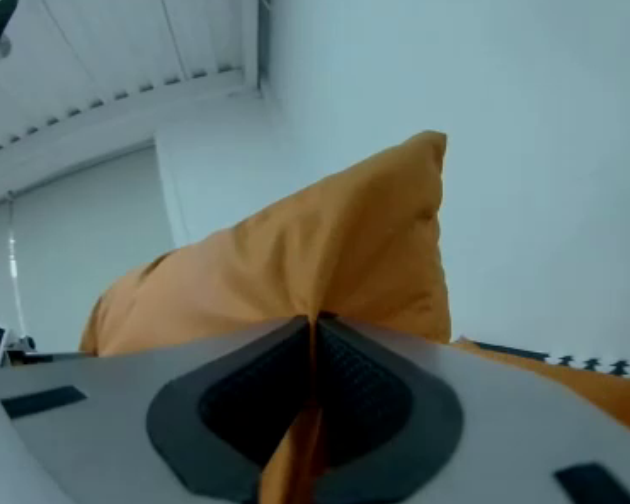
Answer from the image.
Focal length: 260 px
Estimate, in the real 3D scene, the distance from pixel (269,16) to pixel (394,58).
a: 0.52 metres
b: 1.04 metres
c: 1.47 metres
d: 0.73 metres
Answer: c
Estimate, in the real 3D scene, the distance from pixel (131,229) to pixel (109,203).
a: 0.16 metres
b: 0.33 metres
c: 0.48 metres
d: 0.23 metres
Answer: b
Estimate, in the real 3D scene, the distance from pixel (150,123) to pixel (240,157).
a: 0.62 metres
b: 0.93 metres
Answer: b
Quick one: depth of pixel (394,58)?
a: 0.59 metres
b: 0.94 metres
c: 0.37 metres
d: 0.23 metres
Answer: a
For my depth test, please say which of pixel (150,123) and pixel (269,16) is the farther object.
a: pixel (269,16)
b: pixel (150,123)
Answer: b
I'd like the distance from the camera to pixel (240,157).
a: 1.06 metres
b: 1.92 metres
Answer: b
